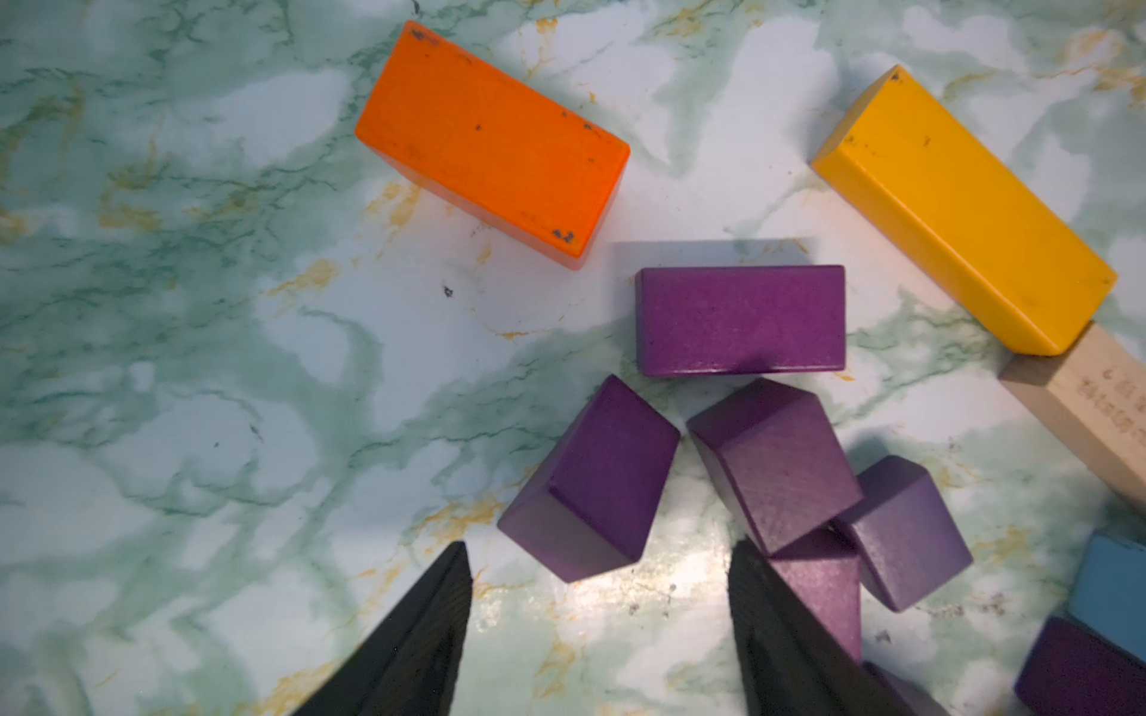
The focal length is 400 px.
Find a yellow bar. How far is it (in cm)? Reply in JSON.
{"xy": [901, 157], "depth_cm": 11.6}
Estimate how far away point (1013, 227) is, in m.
0.119
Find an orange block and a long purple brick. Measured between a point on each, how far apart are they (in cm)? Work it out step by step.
Orange block: pixel (471, 135), depth ~ 9.4 cm
Long purple brick: pixel (770, 448), depth ~ 10.2 cm
Difference in the image plane ~ 10.2 cm
Depth difference = 10.2 - 9.4 = 0.8 cm
Straight-line distance = sqrt(difference in the image plane**2 + depth difference**2) = sqrt(10.2**2 + 0.8**2) = 10.2 cm
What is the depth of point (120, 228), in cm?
11.8
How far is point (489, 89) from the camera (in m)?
0.094
